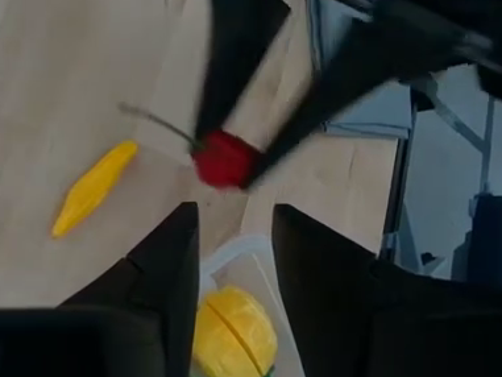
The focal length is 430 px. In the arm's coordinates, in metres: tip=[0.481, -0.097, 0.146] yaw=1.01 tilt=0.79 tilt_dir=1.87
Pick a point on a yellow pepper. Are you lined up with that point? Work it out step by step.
Yellow pepper: pixel (90, 190)
Where the gripper would land if lowered straight down: (67, 239)
Gap right in the image: about 0.007 m
Gap up in the image: about 0.025 m
Image right, in the arm's axes = (cos(yaw), sin(yaw)) = (cos(1.01), sin(1.01)) = (0.532, 0.847)
Image up, in the arm's axes = (-sin(yaw), cos(yaw)) = (-0.847, 0.532)
Move = gap right * image right + gap up * image up = 0.007 * (0.532, 0.847) + 0.025 * (-0.847, 0.532) = (-0.017, 0.019) m
Target = tip + move = (0.481, -0.097) + (-0.017, 0.019) = (0.464, -0.078) m
Length of the move = sqrt((-0.017)^2 + 0.019^2) = 0.025 m
Lined up (within 0.02 m)? 0.025 >= 0.02, so no
